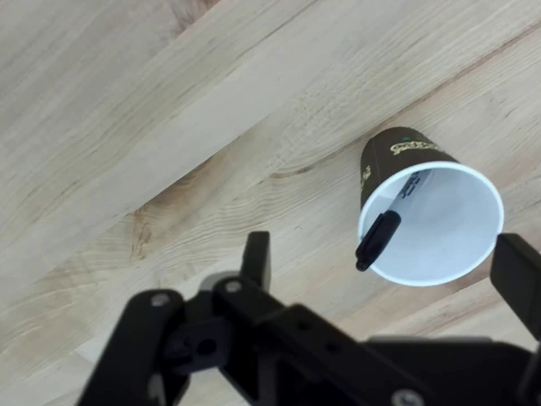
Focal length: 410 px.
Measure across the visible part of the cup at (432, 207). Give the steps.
True span ~ 8.6 cm
Endpoints: (361, 204), (503, 211)
Span in pixels = sqrt((503 - 361)**2 + (211 - 204)**2) = 142 px
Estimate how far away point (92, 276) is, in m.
0.409
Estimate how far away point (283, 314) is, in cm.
9.4
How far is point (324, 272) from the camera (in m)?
0.406
